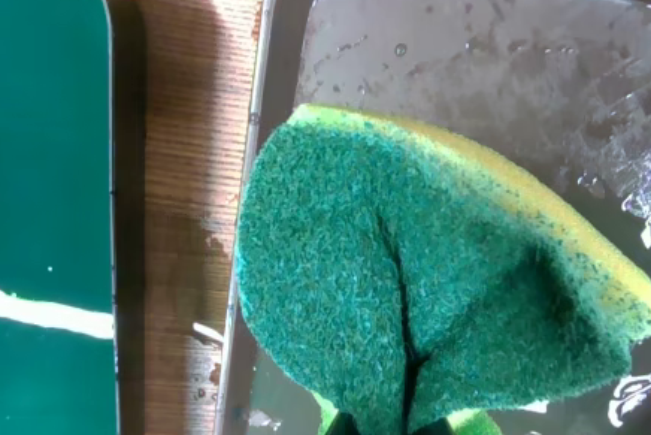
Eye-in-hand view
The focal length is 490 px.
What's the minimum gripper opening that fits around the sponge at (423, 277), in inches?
roughly 2.5 in
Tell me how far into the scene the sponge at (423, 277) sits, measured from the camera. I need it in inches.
roughly 3.2 in
